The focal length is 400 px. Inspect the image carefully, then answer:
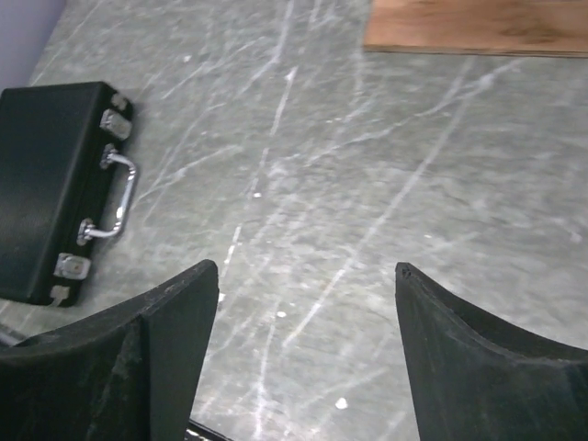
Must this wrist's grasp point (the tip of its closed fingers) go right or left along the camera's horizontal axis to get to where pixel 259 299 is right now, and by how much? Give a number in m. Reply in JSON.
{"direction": "left", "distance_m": 0.041}

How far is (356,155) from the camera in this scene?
444 mm

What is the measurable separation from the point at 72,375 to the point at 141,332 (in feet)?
0.077

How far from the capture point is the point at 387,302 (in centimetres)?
38.8

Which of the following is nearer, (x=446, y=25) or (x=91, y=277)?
(x=446, y=25)

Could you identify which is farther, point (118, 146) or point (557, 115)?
point (118, 146)

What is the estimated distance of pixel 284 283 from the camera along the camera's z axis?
434mm

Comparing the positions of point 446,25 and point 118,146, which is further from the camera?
point 118,146

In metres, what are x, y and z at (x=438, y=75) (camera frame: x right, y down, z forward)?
(0.162, -0.162, 0.433)

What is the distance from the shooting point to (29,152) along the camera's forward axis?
552 millimetres

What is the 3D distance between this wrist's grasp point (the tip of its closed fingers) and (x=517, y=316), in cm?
28.3

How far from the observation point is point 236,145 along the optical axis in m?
0.510

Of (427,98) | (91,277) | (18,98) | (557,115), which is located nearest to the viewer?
(557,115)

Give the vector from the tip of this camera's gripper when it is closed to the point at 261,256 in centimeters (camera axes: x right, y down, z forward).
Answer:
(-4.0, 2.3, 30.4)

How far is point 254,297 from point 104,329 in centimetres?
36.3

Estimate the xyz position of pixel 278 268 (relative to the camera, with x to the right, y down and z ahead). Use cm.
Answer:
(-1.6, 5.3, 44.1)

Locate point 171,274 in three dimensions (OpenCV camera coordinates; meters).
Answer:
(-0.147, 0.065, 0.491)

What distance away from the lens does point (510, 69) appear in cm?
40.5

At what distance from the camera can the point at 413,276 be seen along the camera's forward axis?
0.385 ft

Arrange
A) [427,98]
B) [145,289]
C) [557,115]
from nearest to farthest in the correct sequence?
[557,115] → [427,98] → [145,289]

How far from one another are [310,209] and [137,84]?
1.171 feet

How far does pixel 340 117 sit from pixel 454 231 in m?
0.187

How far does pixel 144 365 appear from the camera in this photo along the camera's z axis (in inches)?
3.61

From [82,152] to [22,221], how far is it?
0.372 ft

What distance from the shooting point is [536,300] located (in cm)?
34.0

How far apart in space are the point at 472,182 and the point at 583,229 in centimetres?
10.5

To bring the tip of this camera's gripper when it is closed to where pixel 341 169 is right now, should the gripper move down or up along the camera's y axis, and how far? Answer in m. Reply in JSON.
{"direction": "up", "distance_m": 0.075}
